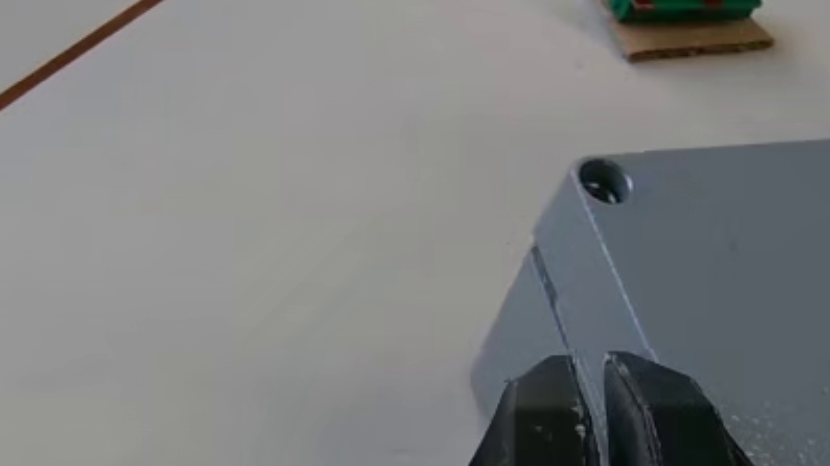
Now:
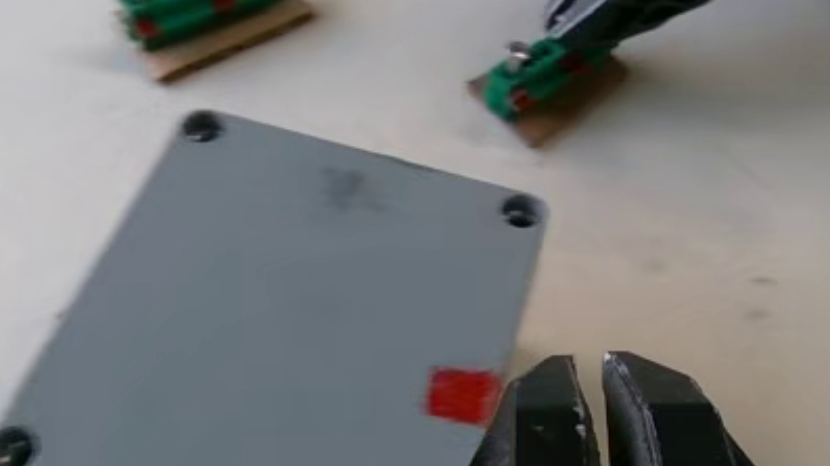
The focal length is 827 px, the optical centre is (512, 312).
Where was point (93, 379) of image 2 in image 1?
[816, 359]
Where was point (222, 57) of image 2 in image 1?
[684, 54]
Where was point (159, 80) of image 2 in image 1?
[628, 56]
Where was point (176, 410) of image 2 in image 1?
out of view
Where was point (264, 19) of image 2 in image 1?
[730, 32]
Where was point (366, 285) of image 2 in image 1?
out of view
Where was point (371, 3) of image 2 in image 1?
[818, 52]
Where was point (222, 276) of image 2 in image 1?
out of view
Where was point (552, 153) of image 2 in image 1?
out of view
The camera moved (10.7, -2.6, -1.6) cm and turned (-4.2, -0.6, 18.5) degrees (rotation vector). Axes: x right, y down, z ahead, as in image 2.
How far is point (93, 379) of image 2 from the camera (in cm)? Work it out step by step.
Same point in image 1: (816, 359)
Lens distortion: small
Without the rotation = (816, 359) rotated by (4.2, 0.6, -18.5) degrees = (816, 199)
Parallax in x = 816 − 93 = 723 px
Pixels from centre = 816 − 512 = 304 px
Depth = (focal length × move right − pixels from centre × move ahead) / parallax = (827 × 10.7 − 304 × (-1.6)) / 723 = (8848.9 − (-486.4)) / 723 = 9335.3 / 723 = 12.9 cm
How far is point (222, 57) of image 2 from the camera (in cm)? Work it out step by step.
Same point in image 1: (684, 54)
Lens distortion: small
Without the rotation = (684, 54) rotated by (4.2, 0.6, -18.5) degrees = (594, -58)
Parallax in x = 594 − 222 = 372 px
Pixels from centre = 594 − 512 = 82 px
Depth = (focal length × move right − pixels from centre × move ahead) / parallax = (827 × 10.7 − 82 × (-1.6)) / 372 = (8848.9 − (-131.2)) / 372 = 8980.1 / 372 = 24.1 cm
